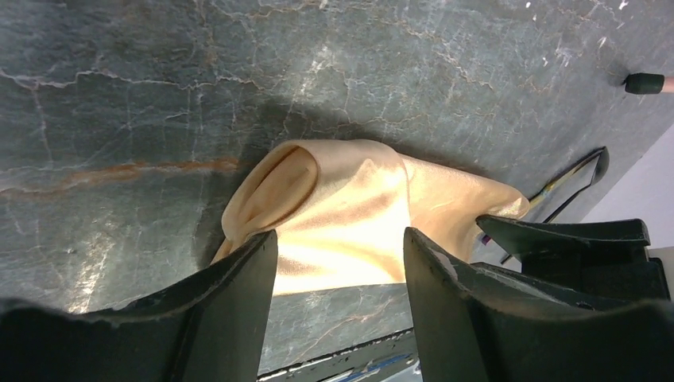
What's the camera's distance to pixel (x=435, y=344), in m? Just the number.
0.095

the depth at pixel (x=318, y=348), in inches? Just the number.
11.4

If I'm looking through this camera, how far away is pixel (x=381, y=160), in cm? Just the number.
15.3

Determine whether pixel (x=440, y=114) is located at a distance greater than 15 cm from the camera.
Yes

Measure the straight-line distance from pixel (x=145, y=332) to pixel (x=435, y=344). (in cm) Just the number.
7.4

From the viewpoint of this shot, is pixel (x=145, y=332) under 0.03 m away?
No

